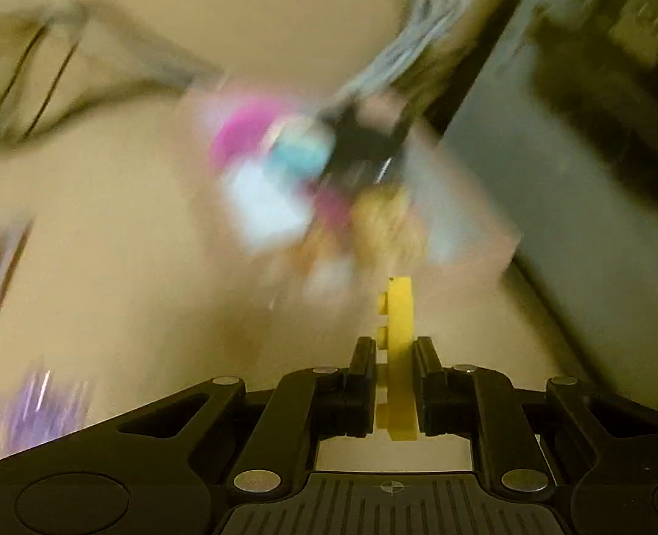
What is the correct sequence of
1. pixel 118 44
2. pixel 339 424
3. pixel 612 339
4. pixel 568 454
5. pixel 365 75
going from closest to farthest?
pixel 568 454
pixel 339 424
pixel 612 339
pixel 118 44
pixel 365 75

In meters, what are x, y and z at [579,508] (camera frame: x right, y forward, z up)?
(0.034, 0.051, -0.035)

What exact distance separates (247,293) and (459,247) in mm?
136

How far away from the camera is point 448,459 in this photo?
245 mm

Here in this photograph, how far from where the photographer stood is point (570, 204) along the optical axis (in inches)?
12.16

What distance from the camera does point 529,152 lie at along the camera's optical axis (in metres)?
0.338

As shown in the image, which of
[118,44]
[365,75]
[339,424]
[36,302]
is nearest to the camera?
[339,424]

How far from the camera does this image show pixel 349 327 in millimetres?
283

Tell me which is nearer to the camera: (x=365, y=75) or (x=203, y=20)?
(x=203, y=20)

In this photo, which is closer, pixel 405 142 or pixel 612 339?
pixel 612 339

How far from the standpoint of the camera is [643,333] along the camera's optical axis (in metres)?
0.261

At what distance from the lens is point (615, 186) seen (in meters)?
0.277

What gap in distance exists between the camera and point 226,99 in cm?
32.5

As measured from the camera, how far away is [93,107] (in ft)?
1.139

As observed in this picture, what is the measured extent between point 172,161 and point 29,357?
19.1cm

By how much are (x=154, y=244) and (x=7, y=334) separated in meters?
0.115

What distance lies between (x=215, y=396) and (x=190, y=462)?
20 mm

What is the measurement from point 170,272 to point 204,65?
0.202 m

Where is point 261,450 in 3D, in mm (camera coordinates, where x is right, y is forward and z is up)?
(-12, 73, -31)

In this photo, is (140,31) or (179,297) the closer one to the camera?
(179,297)

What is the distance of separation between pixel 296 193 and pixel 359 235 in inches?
1.89

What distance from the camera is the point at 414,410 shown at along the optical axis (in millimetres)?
133

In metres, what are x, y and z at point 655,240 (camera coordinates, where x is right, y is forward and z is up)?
(0.220, 0.252, 0.016)
